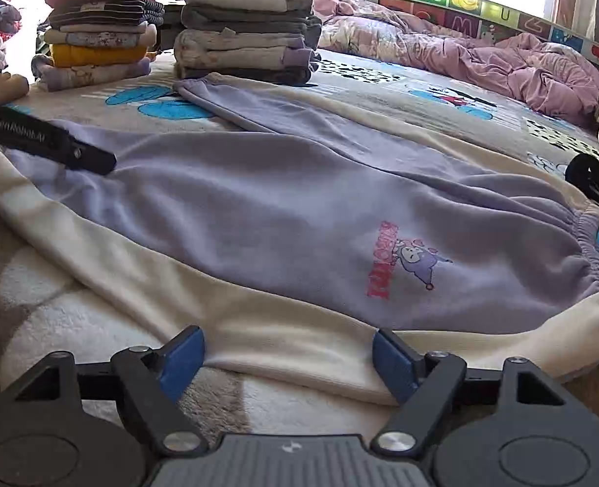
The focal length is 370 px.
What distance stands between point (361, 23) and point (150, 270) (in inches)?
61.14

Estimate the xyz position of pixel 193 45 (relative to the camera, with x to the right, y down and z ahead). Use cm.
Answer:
(-18.1, -34.4, 54.9)

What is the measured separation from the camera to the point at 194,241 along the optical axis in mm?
189

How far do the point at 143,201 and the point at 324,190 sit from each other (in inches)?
4.62

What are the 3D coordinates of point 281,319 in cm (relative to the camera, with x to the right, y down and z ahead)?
(-0.7, 3.3, 15.4)

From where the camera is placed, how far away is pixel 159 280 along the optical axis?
165 mm

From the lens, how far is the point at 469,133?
0.46 meters

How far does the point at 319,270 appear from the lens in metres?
0.18

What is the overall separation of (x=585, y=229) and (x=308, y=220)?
0.700ft

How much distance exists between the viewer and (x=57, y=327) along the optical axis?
0.445 feet

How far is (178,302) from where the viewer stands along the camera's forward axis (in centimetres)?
15.5

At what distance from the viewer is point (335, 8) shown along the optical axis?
4.776 ft

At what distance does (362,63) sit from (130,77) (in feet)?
2.49

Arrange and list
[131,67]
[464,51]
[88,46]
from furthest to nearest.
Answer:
[464,51] → [131,67] → [88,46]

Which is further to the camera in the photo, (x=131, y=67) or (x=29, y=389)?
(x=131, y=67)

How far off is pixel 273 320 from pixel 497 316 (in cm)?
10.9

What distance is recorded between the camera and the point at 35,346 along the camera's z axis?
4.95 inches

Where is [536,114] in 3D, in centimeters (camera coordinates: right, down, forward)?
(77.8, -42.4, 95.9)

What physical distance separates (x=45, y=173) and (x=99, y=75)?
0.43 meters

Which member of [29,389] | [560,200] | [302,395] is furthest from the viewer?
[560,200]

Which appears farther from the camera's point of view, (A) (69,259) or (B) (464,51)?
(B) (464,51)

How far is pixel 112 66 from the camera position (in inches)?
22.19

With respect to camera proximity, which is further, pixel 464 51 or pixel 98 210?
pixel 464 51
